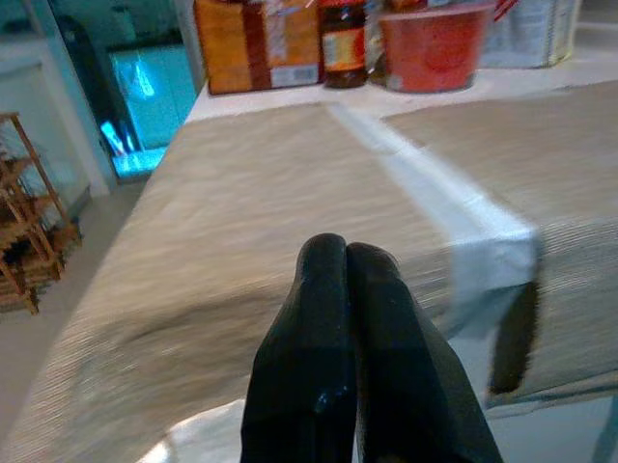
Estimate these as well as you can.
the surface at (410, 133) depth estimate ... 0.34 meters
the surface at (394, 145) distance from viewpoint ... 0.32 meters
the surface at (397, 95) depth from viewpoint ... 0.47 meters
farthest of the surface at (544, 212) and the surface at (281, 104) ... the surface at (281, 104)
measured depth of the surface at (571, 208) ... 0.21 meters
